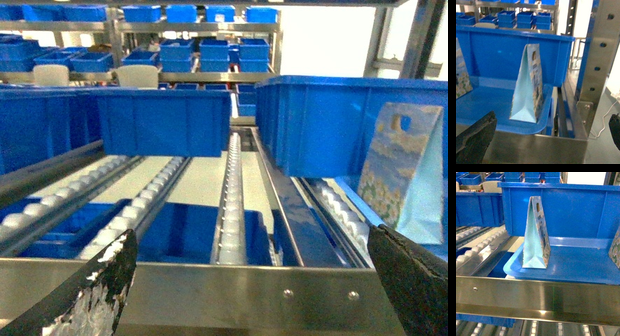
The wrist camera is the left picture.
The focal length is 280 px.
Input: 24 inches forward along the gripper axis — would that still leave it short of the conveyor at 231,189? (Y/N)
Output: N
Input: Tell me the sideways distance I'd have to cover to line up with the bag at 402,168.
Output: 18.9 centimeters right, approximately.
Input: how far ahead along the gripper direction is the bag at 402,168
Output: Around 20.0 centimeters forward.
